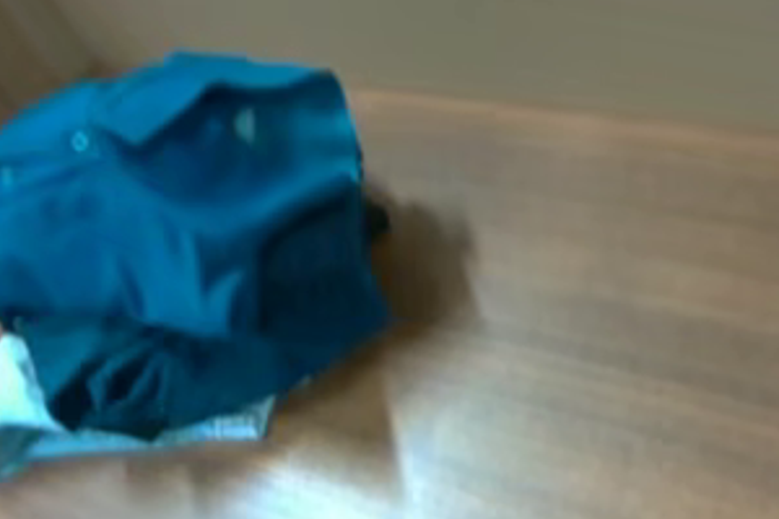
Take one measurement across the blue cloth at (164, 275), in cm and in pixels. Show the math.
Actual size ≈ 23.0 cm
Endpoints: (132, 74), (187, 415)
Apparent size = √((187 - 132)² + (415 - 74)²) = 345 px
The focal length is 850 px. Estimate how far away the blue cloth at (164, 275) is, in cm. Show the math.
Distance = focal length × actual size / apparent size = 850 × 23.0 / 345 = 56.7 cm
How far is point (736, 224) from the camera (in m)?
0.595
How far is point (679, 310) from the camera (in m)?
0.562
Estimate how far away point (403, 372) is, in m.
0.593
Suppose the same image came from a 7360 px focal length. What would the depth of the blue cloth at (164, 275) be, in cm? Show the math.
Distance = focal length × actual size / apparent size = 7360 × 23.0 / 345 = 490.7 cm
